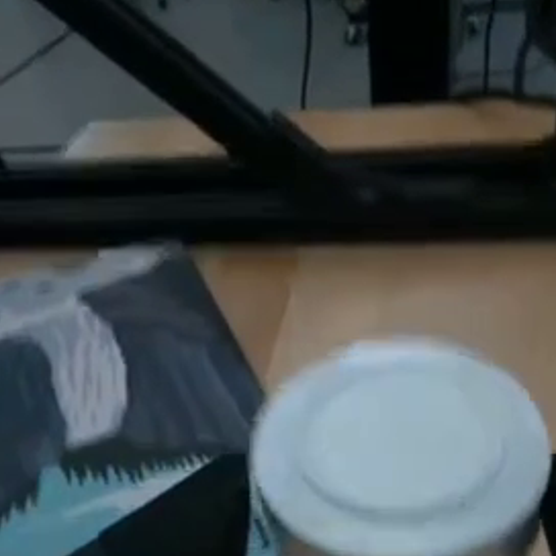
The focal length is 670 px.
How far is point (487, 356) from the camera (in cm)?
26.9
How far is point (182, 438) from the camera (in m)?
0.243
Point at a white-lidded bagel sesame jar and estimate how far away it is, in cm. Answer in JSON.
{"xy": [401, 438], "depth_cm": 9.7}
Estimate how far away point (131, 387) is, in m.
0.267
